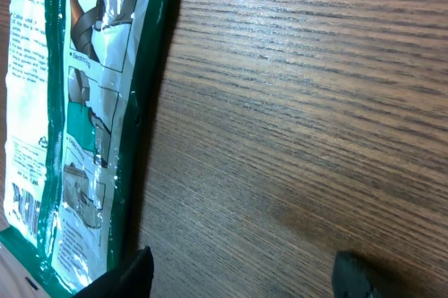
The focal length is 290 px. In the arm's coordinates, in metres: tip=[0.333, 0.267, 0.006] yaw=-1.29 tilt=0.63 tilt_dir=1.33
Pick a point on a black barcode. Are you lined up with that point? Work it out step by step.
Black barcode: pixel (28, 204)
Spot straight below the gripper: (270, 242)
Error right in the image ≈ -0.191 m
Error up in the image ≈ -0.015 m (as if seen from straight overhead; perspective puts the point's pixel above the landing spot)
Image right, in the arm's axes = (cos(yaw), sin(yaw)) = (cos(-1.29), sin(-1.29)) = (0.277, -0.961)
Image up, in the arm's axes = (-sin(yaw), cos(yaw)) = (0.961, 0.277)
Move = error right × image right + error up × image up = -0.191 × (0.277, -0.961) + (-0.015) × (0.961, 0.277) = (-0.067, 0.179) m
Target = tip + move = (0.333, 0.267) + (-0.067, 0.179) = (0.266, 0.446) m
Distance to move = √((-0.067)² + 0.179²) = 0.191 m
Lined up (within 0.02 m)? 0.191 ≥ 0.02, so no
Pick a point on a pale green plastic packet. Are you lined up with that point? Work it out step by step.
Pale green plastic packet: pixel (81, 60)
Spot straight below the gripper: (270, 242)
Error right in the image ≈ -0.098 m
Error up in the image ≈ 0.075 m
Image right, in the arm's axes = (cos(yaw), sin(yaw)) = (cos(-1.29), sin(-1.29)) = (0.277, -0.961)
Image up, in the arm's axes = (-sin(yaw), cos(yaw)) = (0.961, 0.277)
Move = error right × image right + error up × image up = -0.098 × (0.277, -0.961) + 0.075 × (0.961, 0.277) = (0.045, 0.115) m
Target = tip + move = (0.333, 0.267) + (0.045, 0.115) = (0.378, 0.382) m
Distance to move = √(0.045² + 0.115²) = 0.123 m
Lined up (within 0.02 m)? 0.123 ≥ 0.02, so no
